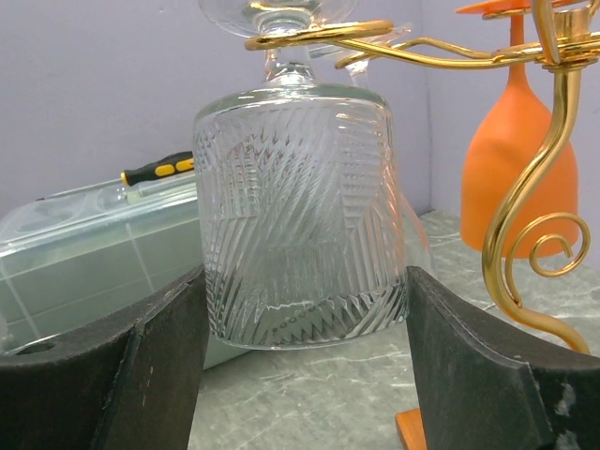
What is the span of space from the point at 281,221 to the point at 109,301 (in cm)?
36.9

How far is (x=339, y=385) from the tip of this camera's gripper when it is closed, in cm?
32.7

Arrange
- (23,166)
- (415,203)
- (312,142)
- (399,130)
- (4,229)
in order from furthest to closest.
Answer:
(415,203), (399,130), (23,166), (4,229), (312,142)

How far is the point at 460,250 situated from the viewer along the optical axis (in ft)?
2.08

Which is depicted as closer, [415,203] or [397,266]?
[397,266]

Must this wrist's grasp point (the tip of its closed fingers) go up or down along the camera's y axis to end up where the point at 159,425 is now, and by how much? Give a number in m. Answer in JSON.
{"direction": "down", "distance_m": 0.030}

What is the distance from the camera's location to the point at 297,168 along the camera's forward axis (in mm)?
110

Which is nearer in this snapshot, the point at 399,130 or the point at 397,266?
the point at 397,266

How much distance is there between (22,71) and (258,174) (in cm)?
53.4

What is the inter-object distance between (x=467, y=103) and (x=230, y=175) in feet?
2.12

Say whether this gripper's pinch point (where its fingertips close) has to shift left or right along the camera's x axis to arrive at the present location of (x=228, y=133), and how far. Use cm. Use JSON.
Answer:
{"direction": "left", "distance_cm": 2.4}

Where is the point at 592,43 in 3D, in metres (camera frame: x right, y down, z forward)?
(0.107, -0.067, 0.141)

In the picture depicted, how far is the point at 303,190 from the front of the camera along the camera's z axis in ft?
0.36

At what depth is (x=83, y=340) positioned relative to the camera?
0.08 meters

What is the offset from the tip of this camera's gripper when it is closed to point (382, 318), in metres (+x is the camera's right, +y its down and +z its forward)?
(0.020, 0.009, -0.032)

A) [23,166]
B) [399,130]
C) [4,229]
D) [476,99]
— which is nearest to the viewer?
[4,229]

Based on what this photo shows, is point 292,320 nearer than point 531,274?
Yes

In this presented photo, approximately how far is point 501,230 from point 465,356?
119 millimetres

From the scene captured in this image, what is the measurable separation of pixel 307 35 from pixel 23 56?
51.7 centimetres

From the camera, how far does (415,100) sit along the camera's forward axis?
73.6cm

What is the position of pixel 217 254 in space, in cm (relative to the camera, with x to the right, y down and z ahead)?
(-2.4, 0.9, 12.1)

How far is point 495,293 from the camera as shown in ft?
0.64

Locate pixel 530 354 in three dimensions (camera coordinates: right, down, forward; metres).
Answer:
(0.040, 0.023, 0.068)

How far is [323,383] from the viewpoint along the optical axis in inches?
17.39

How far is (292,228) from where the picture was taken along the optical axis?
4.37 inches

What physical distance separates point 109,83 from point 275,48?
1.624 feet

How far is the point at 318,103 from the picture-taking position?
11.0 centimetres
